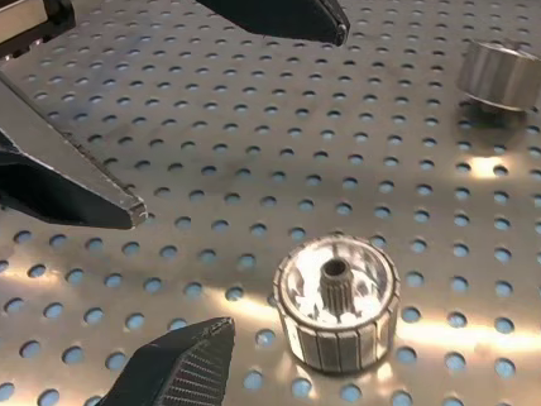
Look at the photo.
Is the width of the shiny metal roller at (x=336, y=286) above 9 centimetres? (Y/N) Answer: N
Camera distance of the shiny metal roller at (x=336, y=286)? In centimeters, please. Reply in plain English. Answer: The camera is 15.3 centimetres from the shiny metal roller at (x=336, y=286).
